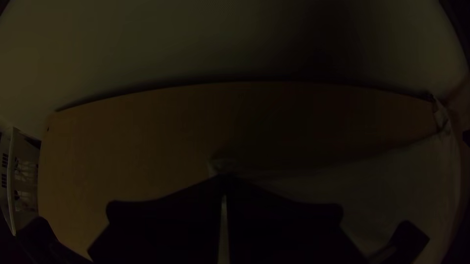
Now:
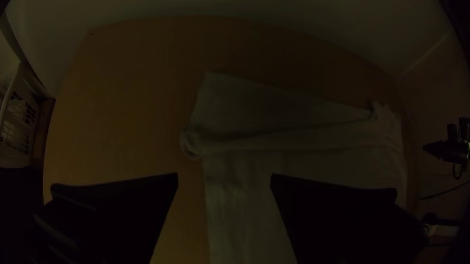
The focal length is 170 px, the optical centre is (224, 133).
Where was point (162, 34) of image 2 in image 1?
[122, 168]
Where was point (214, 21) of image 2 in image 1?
[245, 103]
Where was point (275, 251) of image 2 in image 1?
out of view
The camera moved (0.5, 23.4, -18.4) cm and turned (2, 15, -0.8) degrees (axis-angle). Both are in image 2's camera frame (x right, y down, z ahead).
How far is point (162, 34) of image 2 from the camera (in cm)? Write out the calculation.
Match in image 1: (122, 168)
Lens distortion: too large to triangulate
Estimated depth: about 28.3 cm
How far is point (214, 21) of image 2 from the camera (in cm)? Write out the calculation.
Match in image 1: (245, 103)
Lens distortion: too large to triangulate
Estimated depth: about 32.2 cm
